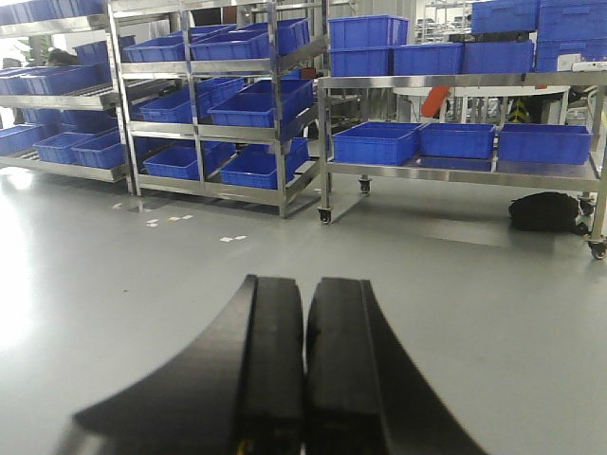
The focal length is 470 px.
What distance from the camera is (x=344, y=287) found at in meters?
0.11

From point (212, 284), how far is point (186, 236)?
0.63m

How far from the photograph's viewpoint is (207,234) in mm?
2598

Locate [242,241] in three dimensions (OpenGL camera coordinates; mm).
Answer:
(-270, -184, -2487)

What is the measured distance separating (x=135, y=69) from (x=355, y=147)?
1527mm

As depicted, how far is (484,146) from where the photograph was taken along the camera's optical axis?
2554 millimetres

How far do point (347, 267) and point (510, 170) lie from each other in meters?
0.96

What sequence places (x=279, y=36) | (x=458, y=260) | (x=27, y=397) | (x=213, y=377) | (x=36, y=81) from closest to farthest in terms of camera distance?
(x=213, y=377), (x=27, y=397), (x=458, y=260), (x=279, y=36), (x=36, y=81)

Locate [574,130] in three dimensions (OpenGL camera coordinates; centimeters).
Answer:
(142.9, 38.9, -241.2)

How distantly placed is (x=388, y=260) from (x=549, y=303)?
26.71 inches

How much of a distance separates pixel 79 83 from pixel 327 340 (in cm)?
391.5

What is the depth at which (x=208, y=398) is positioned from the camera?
0.230 feet

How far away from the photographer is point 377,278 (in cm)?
204.2

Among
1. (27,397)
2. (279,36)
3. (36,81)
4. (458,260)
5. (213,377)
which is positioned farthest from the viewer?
(36,81)

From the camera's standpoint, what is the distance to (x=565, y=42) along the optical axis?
6.700 feet

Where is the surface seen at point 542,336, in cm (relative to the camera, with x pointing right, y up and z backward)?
(84.0, -44.1, -160.0)

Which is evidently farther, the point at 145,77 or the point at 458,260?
the point at 145,77

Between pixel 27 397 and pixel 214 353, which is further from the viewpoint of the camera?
pixel 27 397

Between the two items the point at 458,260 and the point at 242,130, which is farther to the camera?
the point at 242,130

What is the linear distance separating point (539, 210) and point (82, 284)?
7.415 ft

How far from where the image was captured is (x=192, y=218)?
2.87m

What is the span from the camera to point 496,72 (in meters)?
2.20

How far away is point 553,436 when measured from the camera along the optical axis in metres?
1.20
